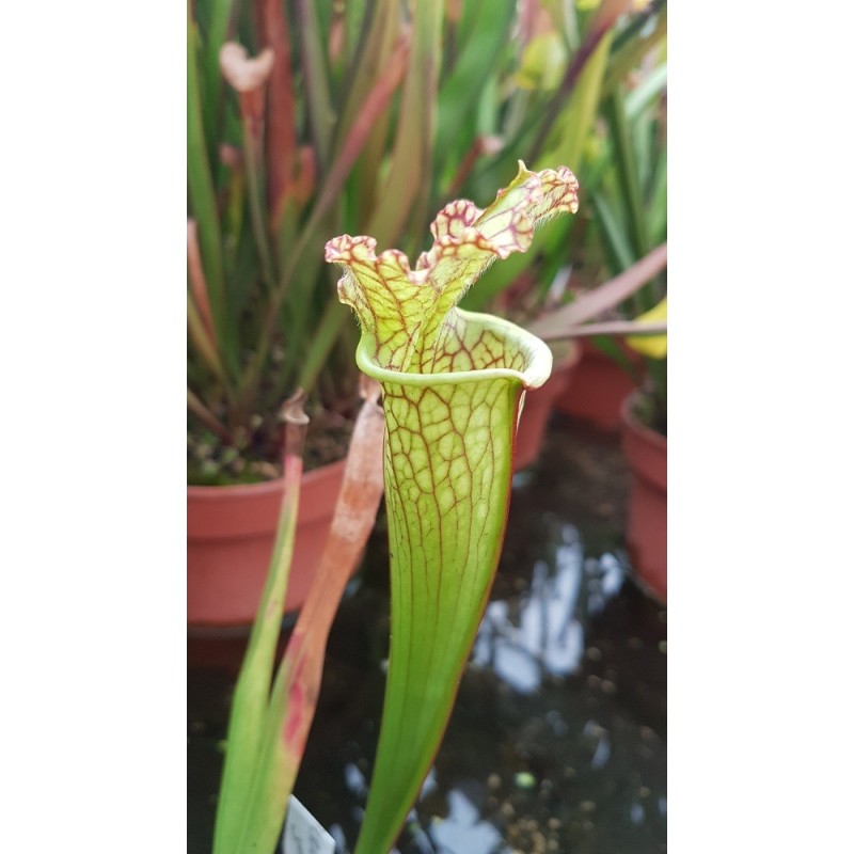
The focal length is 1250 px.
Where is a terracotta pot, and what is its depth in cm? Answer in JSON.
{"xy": [646, 499], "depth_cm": 67.7}
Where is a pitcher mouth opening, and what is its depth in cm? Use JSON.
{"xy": [475, 375], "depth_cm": 36.6}
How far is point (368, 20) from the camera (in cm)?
53.7
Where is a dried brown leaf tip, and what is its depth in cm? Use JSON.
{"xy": [246, 66], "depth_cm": 51.1}
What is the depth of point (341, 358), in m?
0.64
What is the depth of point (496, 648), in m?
0.63
